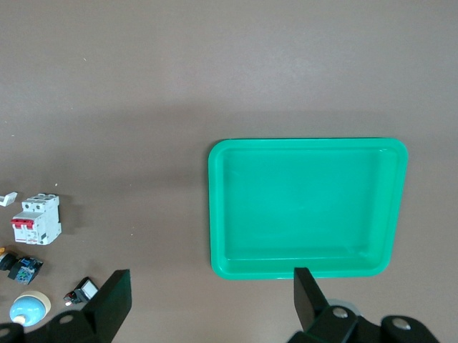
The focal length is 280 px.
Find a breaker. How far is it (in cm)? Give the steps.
Location: (37, 224)
Edges: (33, 196), (37, 244)
Apparent span = sqrt((37 - 33)^2 + (244 - 196)^2) = 48 px
Actual span: about 8.1 cm
Distance = focal length * actual span / apparent span = 280 * 8.1 / 48 = 47.2 cm
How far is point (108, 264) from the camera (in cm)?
53.0
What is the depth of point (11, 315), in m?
0.514
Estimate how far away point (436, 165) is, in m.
0.487
